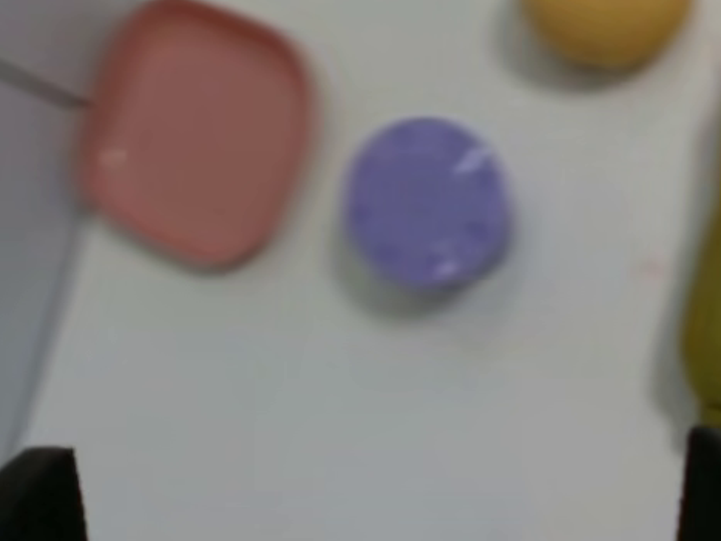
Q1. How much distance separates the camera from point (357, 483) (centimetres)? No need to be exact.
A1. 46 cm.

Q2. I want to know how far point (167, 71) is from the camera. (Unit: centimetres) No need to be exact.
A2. 54 cm.

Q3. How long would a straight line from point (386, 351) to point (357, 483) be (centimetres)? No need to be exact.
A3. 7 cm.

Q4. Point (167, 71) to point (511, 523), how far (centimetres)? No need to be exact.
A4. 31 cm.

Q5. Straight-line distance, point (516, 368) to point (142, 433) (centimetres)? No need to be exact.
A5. 20 cm.

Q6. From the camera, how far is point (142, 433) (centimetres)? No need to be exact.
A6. 50 cm.

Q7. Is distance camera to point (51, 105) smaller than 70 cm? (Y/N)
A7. Y.

